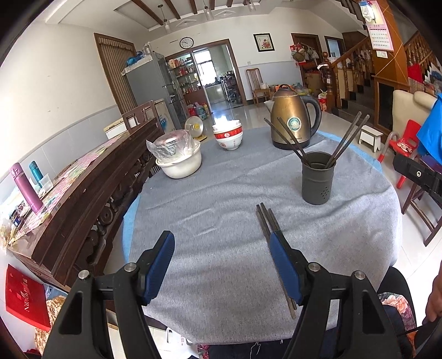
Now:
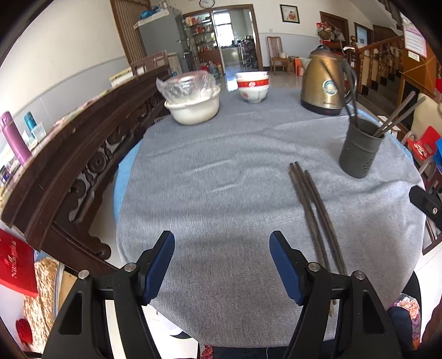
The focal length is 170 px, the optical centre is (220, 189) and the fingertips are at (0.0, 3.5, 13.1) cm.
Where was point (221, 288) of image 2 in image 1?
[205, 303]
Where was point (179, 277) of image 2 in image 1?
[176, 298]
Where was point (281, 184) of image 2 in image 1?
[249, 223]
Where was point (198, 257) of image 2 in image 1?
[189, 283]
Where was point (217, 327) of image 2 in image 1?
[204, 329]
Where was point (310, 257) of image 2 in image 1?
[273, 276]
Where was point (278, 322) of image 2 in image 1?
[247, 323]
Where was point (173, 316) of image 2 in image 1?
[173, 324]
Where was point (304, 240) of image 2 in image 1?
[267, 264]
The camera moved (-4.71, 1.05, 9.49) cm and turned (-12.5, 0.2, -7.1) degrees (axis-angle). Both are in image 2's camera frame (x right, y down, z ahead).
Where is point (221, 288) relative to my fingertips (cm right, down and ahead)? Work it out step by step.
Match in image 1: (205, 303)
Lens distortion: too large to triangulate
Depth by eye ~ 18.4 cm
Right of the camera ~ 0.1 cm
Down from the camera ~ 12.2 cm
Offset = (right, down, depth) - fingertips = (0.1, 12.2, 18.4) - (0.0, 3.5, 13.1) = (0.1, 8.7, 5.3) cm
Would the fingertips close on that exact spot? no
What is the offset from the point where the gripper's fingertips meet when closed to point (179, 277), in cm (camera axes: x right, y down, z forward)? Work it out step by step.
Match in image 1: (176, 298)
Lens distortion: too large to triangulate
Depth by eye ~ 20.0 cm
Right of the camera ~ -5.5 cm
Down from the camera ~ 11.7 cm
Offset = (right, down, depth) - fingertips = (-5.5, 11.7, 20.0) - (0.0, 3.5, 13.1) = (-5.5, 8.2, 6.9) cm
Would the fingertips close on that exact spot? no
